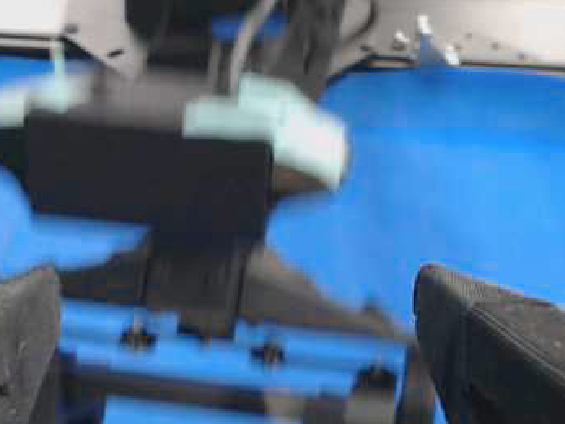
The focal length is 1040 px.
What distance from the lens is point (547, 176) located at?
629 millimetres

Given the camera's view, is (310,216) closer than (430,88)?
Yes

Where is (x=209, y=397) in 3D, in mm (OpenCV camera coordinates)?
(-20, 51, 283)

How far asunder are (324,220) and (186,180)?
319 millimetres

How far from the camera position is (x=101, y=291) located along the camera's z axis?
0.291 meters

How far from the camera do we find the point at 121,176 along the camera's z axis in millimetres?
265

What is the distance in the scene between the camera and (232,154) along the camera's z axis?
261mm

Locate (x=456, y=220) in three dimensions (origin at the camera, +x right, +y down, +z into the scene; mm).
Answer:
(98, 5, 592)

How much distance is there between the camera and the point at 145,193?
26.7 cm

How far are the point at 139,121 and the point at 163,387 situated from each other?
0.249 feet

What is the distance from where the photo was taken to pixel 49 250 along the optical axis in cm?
54.3

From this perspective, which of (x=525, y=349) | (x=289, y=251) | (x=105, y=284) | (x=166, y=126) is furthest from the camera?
(x=289, y=251)

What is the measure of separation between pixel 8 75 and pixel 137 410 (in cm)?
26.5

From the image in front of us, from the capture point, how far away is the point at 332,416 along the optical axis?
27.5 centimetres

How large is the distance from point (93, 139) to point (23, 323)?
12.0cm

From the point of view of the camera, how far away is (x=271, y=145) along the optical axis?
25.9 centimetres

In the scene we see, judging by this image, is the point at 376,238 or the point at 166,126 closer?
the point at 166,126

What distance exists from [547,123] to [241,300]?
1.370 ft

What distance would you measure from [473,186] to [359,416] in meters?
0.360

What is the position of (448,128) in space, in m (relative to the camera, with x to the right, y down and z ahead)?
(0.102, -0.052, 0.651)

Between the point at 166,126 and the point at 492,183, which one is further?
the point at 492,183

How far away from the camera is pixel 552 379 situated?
110 millimetres

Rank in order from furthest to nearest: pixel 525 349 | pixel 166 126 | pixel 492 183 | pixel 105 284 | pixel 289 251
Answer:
pixel 492 183 > pixel 289 251 > pixel 105 284 > pixel 166 126 > pixel 525 349
